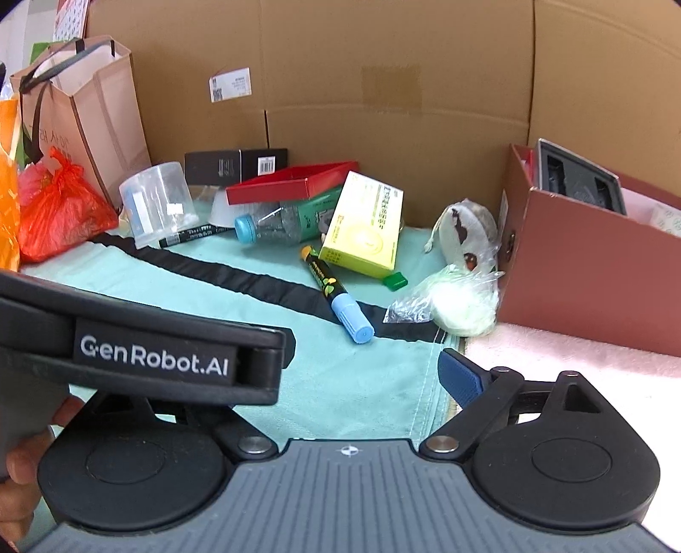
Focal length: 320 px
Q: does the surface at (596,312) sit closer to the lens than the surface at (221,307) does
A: Yes
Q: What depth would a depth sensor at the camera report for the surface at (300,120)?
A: Around 33.8 cm
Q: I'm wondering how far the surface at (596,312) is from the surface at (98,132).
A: Around 62.2 cm
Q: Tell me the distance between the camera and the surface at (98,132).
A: Around 32.7 cm
